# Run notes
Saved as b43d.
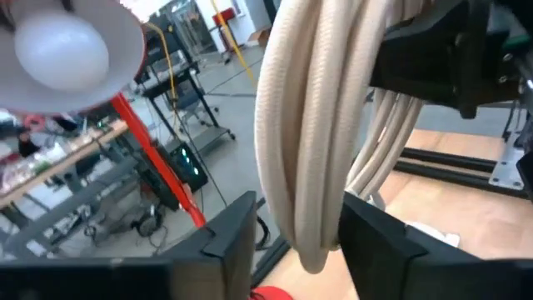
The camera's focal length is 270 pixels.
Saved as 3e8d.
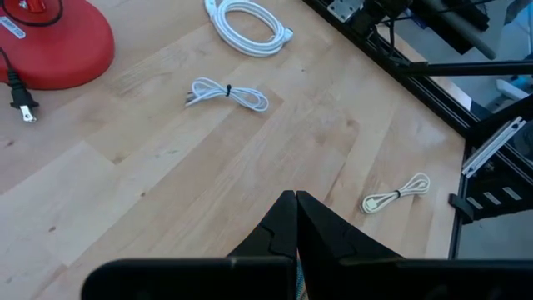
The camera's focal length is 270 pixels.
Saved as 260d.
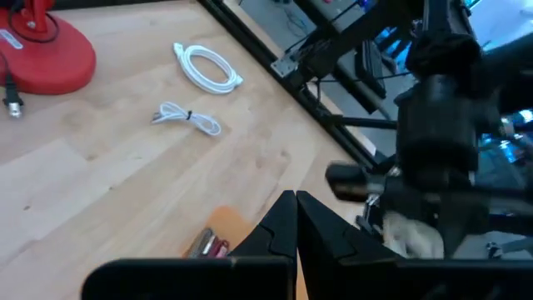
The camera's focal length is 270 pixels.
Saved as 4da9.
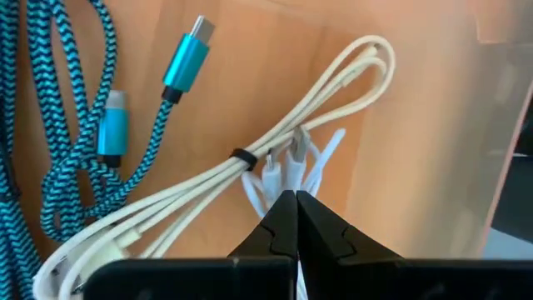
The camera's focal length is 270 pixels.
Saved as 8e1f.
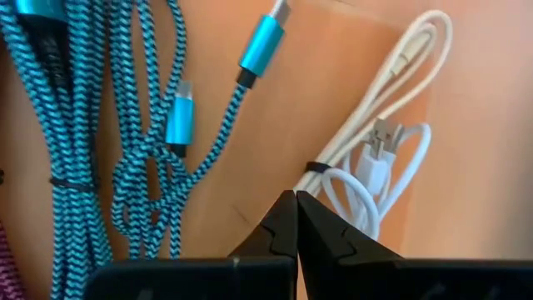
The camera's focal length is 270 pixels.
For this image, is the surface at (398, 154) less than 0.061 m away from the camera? No.
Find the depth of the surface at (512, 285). 0.036 m.
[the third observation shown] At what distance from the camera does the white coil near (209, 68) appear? 0.624 m.
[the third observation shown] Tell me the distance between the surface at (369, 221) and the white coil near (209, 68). 0.575 m.
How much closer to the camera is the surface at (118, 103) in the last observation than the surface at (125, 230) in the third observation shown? 0.242 m.
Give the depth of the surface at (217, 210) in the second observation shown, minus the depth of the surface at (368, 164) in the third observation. -0.484 m.
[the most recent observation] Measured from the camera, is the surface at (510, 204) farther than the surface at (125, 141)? Yes.
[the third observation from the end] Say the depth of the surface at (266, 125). 0.641 m.
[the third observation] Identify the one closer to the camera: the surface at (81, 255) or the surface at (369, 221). The surface at (81, 255).
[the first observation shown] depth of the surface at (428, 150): 0.734 m.
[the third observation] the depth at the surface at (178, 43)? 0.605 m.
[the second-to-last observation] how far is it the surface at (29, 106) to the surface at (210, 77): 0.066 m.
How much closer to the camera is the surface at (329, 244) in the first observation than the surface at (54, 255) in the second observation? 0.160 m.
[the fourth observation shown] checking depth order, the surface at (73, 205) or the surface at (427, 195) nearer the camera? The surface at (73, 205).
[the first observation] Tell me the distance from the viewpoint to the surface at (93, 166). 2.808 m.
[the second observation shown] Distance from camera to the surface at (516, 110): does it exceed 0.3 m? Yes.
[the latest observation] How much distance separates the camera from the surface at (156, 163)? 0.111 m.
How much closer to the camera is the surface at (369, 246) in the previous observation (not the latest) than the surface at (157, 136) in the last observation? 0.042 m.
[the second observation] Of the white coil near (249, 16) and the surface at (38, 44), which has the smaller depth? The surface at (38, 44).
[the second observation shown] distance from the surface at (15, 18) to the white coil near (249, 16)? 0.348 m.
